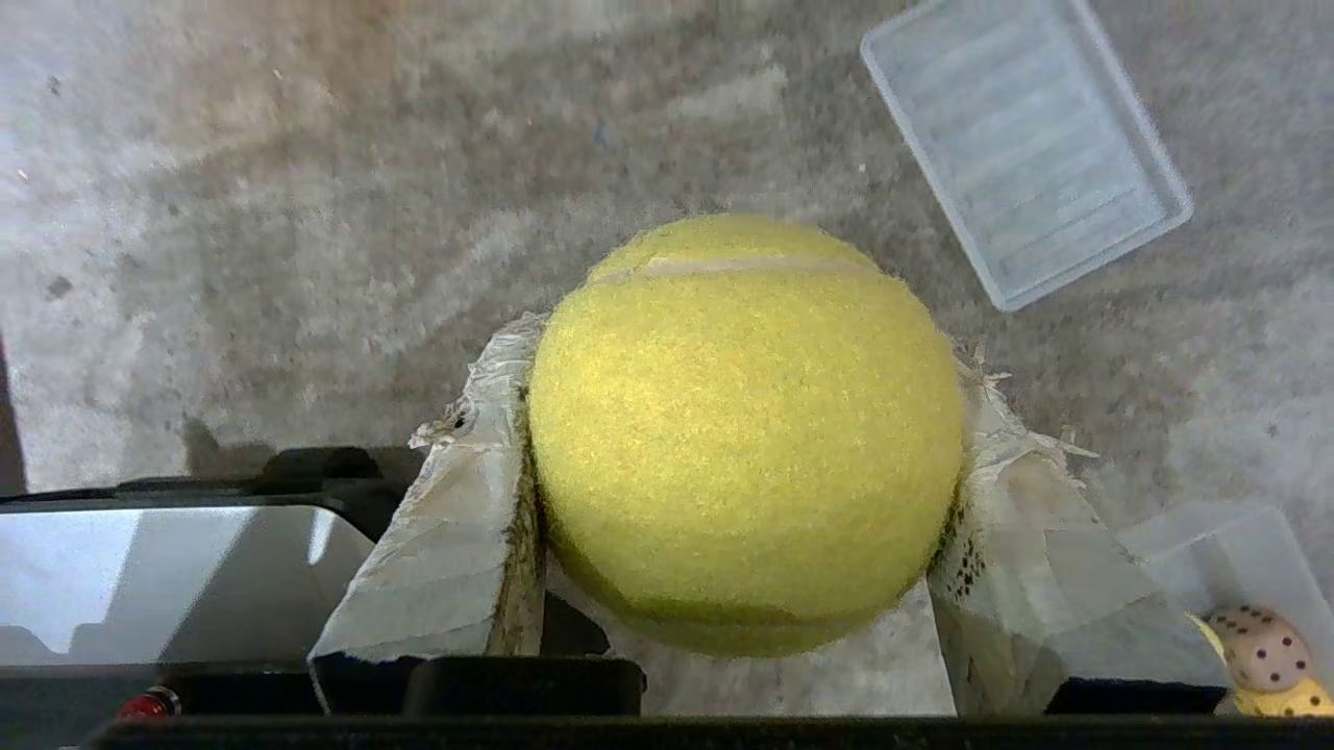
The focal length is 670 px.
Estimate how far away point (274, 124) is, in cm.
62.4
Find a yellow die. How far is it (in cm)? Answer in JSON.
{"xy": [1291, 700], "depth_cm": 51.6}
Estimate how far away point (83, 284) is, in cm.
64.4
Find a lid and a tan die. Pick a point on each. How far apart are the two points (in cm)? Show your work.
Lid: pixel (1028, 146), depth ≈ 57.4 cm
Tan die: pixel (1262, 647), depth ≈ 52.2 cm
Gap across the image ≈ 44.2 cm
Depth gap = 57.4 - 52.2 = 5.2 cm
Total distance = √(gap across the image² + depth gap²) = √(44.2² + 5.2²) = 44.5 cm
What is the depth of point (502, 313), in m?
0.612
